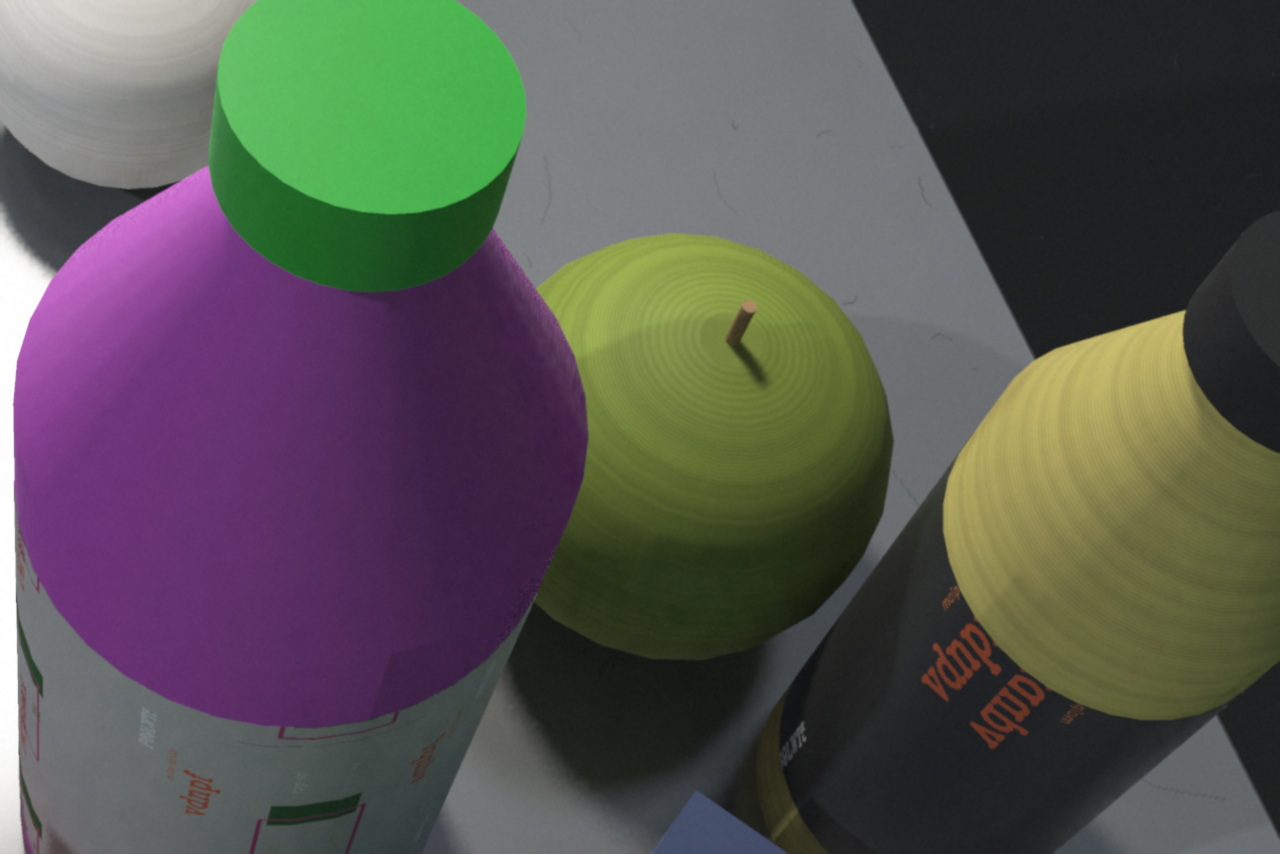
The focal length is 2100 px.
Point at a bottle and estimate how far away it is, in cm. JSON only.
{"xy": [290, 457], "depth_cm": 22.2}
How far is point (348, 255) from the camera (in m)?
0.202
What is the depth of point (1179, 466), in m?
0.272
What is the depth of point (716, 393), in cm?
34.6
